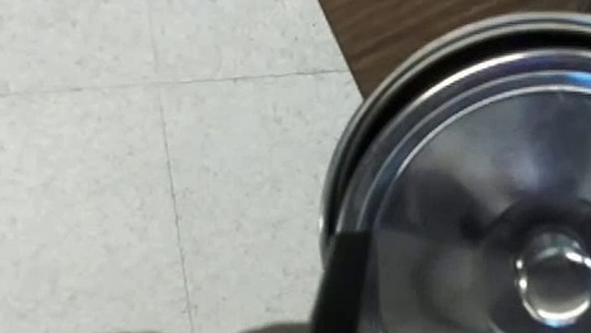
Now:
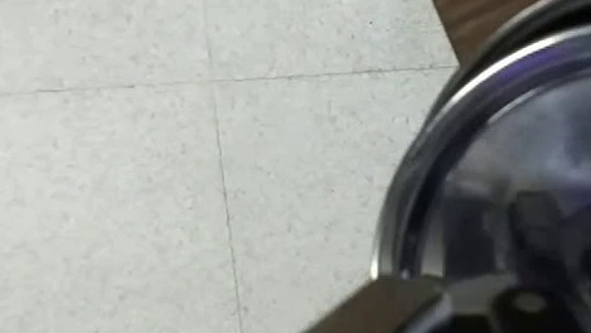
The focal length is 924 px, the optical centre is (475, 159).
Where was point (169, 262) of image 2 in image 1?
[119, 263]
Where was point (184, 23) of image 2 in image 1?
[129, 27]
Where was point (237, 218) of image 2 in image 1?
[186, 218]
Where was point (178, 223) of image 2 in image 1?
[127, 224]
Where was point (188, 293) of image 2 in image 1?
[138, 292]
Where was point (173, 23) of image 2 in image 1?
[118, 27]
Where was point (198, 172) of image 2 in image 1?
[146, 173]
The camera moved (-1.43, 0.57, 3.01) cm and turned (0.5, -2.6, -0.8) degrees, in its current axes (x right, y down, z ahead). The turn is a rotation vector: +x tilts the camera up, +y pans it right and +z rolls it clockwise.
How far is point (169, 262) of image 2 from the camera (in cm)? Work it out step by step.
Same point in image 1: (119, 263)
Lens distortion: small
With the camera's turn undone = (119, 263) rotated by (-0.5, 2.6, 0.8) degrees = (165, 265)
Disparity in x = 165 - 169 = -4 px, too small to triangulate
Depth by eye ≈ 97.0 cm
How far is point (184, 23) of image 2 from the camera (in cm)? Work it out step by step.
Same point in image 1: (129, 27)
Lens distortion: small
With the camera's turn undone = (129, 27) rotated by (-0.5, 2.6, 0.8) degrees = (178, 33)
Disparity in y = 33 - 23 = 10 px
Pixels from centre = 33 - 159 = -126 px
Depth = (focal length × move down - pixels from centre × move ahead) / disparity = (924 × 0.57 - (-126) × 3.01) / 10 = (526.68 - (-379.26)) / 10 = 905.94 / 10 = 90.6 cm
